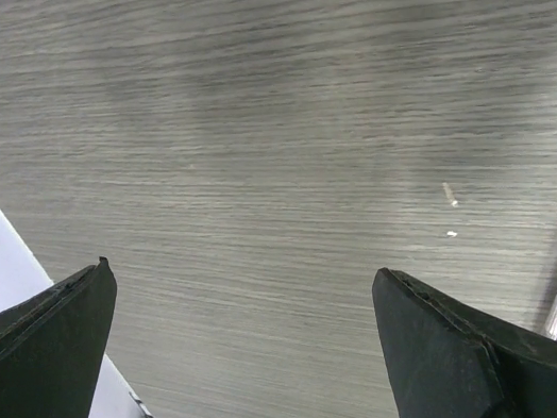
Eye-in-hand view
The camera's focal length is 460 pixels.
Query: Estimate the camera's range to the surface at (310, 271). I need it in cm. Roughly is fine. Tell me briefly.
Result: From where the picture was taken, the surface at (310, 271) is about 21 centimeters away.
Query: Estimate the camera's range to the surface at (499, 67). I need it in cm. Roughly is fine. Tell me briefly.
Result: From where the picture was taken, the surface at (499, 67) is about 13 centimeters away.
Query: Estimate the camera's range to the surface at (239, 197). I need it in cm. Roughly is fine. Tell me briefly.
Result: From where the picture was taken, the surface at (239, 197) is about 19 centimeters away.
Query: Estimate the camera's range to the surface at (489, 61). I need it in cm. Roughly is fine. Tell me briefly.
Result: From where the picture was taken, the surface at (489, 61) is about 13 centimeters away.
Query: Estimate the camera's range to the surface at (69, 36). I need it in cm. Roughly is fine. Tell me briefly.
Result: From where the picture was taken, the surface at (69, 36) is about 17 centimeters away.
